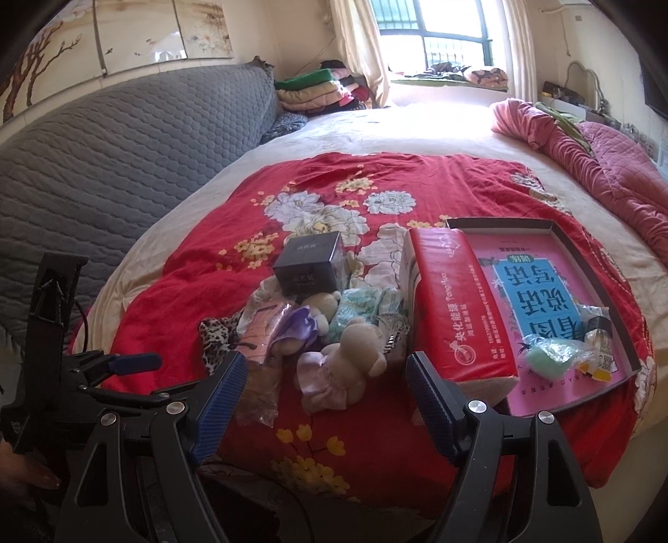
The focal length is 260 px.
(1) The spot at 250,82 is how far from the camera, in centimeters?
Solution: 121.7
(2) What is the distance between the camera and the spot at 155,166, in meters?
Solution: 0.668
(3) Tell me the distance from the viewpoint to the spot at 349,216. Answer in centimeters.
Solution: 48.0
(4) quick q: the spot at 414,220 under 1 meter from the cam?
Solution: Yes.
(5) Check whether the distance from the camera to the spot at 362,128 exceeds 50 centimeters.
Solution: Yes.
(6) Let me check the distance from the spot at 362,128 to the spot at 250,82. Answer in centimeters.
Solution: 86.6
